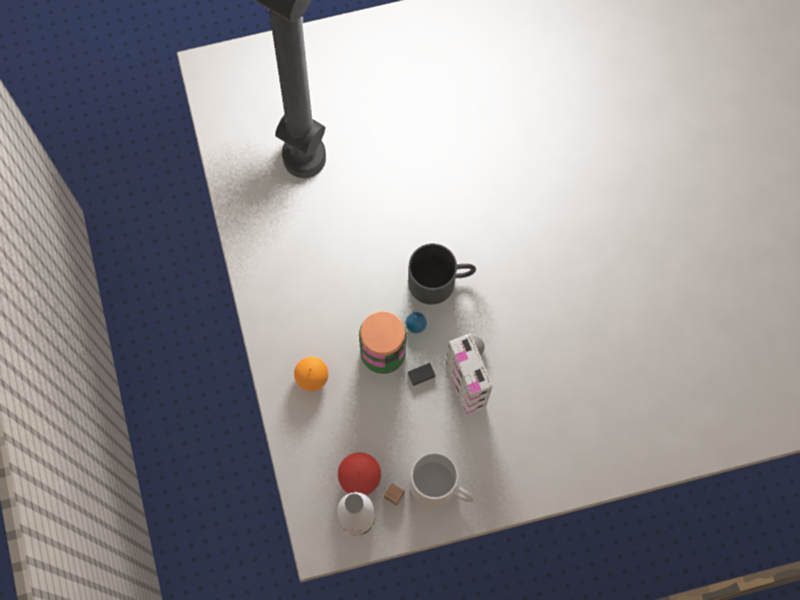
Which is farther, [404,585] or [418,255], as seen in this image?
[404,585]

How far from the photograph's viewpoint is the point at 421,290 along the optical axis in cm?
242.6

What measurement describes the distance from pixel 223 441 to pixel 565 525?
0.80 m

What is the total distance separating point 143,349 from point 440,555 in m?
0.83

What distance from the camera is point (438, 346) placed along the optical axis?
2474 mm

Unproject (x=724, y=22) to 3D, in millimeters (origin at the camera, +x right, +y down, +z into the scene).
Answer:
(632, -541, 2661)

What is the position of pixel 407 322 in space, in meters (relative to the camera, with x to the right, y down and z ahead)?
(0.013, 0.040, 2.453)

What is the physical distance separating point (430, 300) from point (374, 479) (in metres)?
0.35

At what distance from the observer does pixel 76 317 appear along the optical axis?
9.159 ft

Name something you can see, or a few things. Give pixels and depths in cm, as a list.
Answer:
- block (421, 374): 244.3 cm
- box (468, 374): 228.2 cm

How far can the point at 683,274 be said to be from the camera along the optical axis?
2.52m

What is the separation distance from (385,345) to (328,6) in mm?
1375

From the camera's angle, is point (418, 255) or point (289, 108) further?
point (418, 255)

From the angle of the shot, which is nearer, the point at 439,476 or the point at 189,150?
the point at 439,476

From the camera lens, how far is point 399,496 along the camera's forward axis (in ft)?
7.78

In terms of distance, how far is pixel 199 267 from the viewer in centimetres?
323.0

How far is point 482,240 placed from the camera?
8.306ft

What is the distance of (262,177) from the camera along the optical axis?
2564 mm
